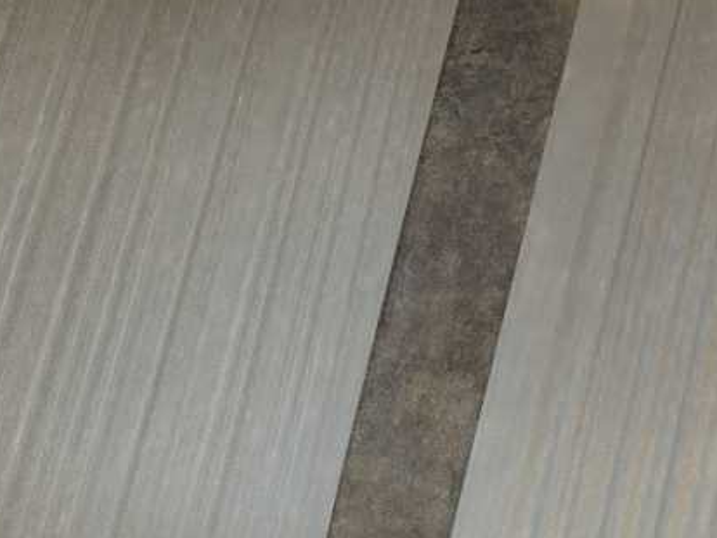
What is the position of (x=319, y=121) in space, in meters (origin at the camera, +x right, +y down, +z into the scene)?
(-0.29, -1.12, 12.19)

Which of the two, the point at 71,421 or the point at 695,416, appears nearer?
the point at 695,416

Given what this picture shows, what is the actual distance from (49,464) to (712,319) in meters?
5.04

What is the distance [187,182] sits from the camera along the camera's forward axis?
12.3 metres

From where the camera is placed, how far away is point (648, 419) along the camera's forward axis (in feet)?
34.5

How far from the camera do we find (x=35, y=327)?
12.0 m

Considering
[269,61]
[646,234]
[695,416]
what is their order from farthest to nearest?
[269,61]
[646,234]
[695,416]

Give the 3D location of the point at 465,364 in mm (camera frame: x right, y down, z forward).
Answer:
(786, 701, 11248)

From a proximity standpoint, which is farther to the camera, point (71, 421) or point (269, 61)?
point (269, 61)

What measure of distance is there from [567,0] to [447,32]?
0.97m

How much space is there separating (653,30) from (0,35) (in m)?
5.38

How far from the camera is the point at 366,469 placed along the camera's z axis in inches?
437

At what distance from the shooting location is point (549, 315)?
11.0 meters

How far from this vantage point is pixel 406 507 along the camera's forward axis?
1091 cm

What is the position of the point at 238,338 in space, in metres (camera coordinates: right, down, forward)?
(-0.90, 0.53, 11.58)

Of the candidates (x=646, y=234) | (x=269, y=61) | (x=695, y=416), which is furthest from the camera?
(x=269, y=61)

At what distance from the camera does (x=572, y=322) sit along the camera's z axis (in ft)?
36.3

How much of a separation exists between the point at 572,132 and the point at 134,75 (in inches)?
142

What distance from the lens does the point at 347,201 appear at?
11864 mm

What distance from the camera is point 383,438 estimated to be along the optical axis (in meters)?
11.2

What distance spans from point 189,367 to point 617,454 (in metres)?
3.31

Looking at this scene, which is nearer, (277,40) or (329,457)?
(329,457)

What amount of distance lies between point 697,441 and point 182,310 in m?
4.05
